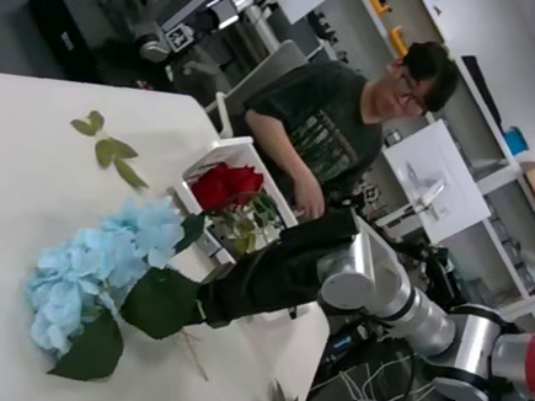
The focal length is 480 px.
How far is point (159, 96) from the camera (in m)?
1.07
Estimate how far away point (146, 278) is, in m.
0.58
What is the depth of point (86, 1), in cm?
231.7
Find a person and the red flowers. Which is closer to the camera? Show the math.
Person: pixel (335, 121), depth ≈ 150.0 cm
Red flowers: pixel (230, 185), depth ≈ 94.4 cm
Compare the depths: 94.4 < 150.0
Answer: red flowers
